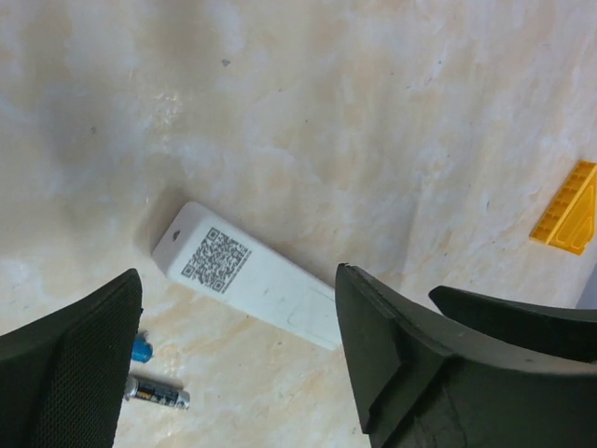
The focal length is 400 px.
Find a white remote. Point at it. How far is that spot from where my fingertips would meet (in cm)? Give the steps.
Where the fingertips would meet: at (243, 276), depth ≈ 14.9 cm
White remote: at (208, 256), depth ≈ 18.5 cm
Forward = object depth - fingertip depth = 18.5 - 14.9 = 3.6 cm
Right of the fingertips ≈ -1.6 cm
Down from the fingertips ≈ -0.5 cm
Straight-line distance = √(forward² + right² + down²) = √(3.6² + (-1.6)² + (-0.5)²) = 4.0 cm
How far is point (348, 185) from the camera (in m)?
0.248
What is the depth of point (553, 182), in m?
0.408
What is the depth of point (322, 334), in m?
0.256
